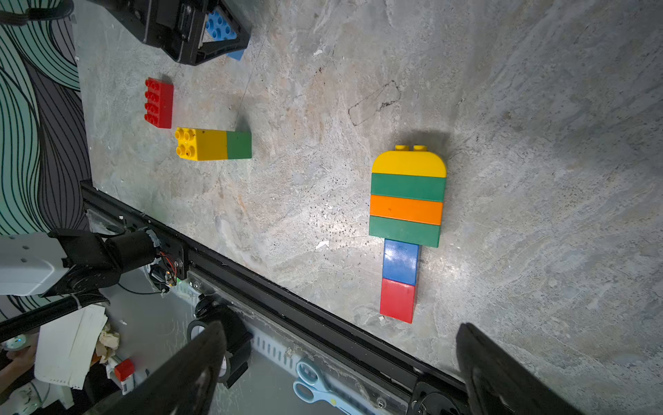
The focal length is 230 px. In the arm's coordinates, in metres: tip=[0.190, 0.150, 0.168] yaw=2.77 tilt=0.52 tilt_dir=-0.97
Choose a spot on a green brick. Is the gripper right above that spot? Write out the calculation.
Green brick: pixel (422, 234)
Where the gripper would land: (402, 239)
Offset right in the image ~ 0.018 m
Offset up in the image ~ 0.007 m
Image right, in the arm's axes = (cos(yaw), sin(yaw)) = (cos(2.77), sin(2.77)) = (-0.932, 0.363)
Image up, in the arm's axes = (-sin(yaw), cos(yaw)) = (-0.363, -0.932)
Move = offset right * image right + offset up * image up = 0.018 * (-0.932, 0.363) + 0.007 * (-0.363, -0.932) = (-0.019, 0.000) m
Goal = tip + move = (0.190, 0.150) + (-0.019, 0.000) = (0.171, 0.150) m
Length of the move = sqrt((-0.019)**2 + 0.000**2) = 0.019 m
Lined up (within 0.02 m)? 0.019 < 0.02, so yes
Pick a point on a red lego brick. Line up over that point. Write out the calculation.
Red lego brick: pixel (160, 91)
Where the gripper would land: (402, 239)
Offset right in the image ~ -0.369 m
Offset up in the image ~ 0.160 m
Image right, in the arm's axes = (cos(yaw), sin(yaw)) = (cos(2.77), sin(2.77)) = (-0.932, 0.363)
Image up, in the arm's axes = (-sin(yaw), cos(yaw)) = (-0.363, -0.932)
Move = offset right * image right + offset up * image up = -0.369 * (-0.932, 0.363) + 0.160 * (-0.363, -0.932) = (0.286, -0.283) m
Goal = tip + move = (0.190, 0.150) + (0.286, -0.283) = (0.476, -0.133) m
Length of the move = sqrt(0.286**2 + (-0.283)**2) = 0.402 m
Already lined up (within 0.02 m)? 0.402 >= 0.02, so no
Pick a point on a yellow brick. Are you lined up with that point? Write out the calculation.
Yellow brick: pixel (201, 144)
Where the gripper would land: (402, 239)
Offset right in the image ~ -0.212 m
Offset up in the image ~ 0.081 m
Image right, in the arm's axes = (cos(yaw), sin(yaw)) = (cos(2.77), sin(2.77)) = (-0.932, 0.363)
Image up, in the arm's axes = (-sin(yaw), cos(yaw)) = (-0.363, -0.932)
Move = offset right * image right + offset up * image up = -0.212 * (-0.932, 0.363) + 0.081 * (-0.363, -0.932) = (0.168, -0.152) m
Goal = tip + move = (0.190, 0.150) + (0.168, -0.152) = (0.358, -0.002) m
Length of the move = sqrt(0.168**2 + (-0.152)**2) = 0.227 m
Lined up (within 0.02 m)? 0.227 >= 0.02, so no
